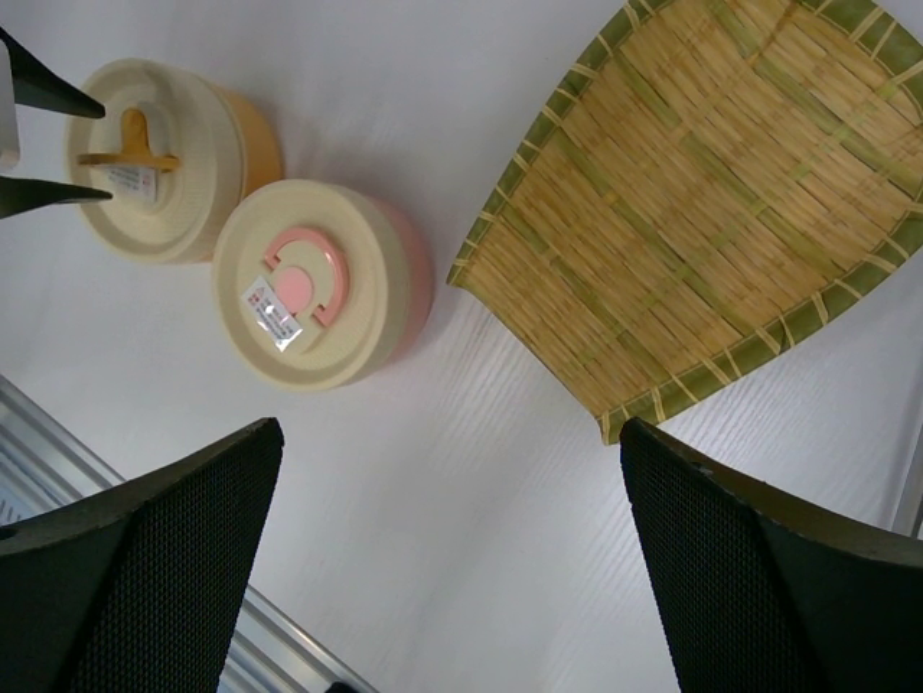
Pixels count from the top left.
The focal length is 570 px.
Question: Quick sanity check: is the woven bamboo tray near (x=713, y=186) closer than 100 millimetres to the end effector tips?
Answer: no

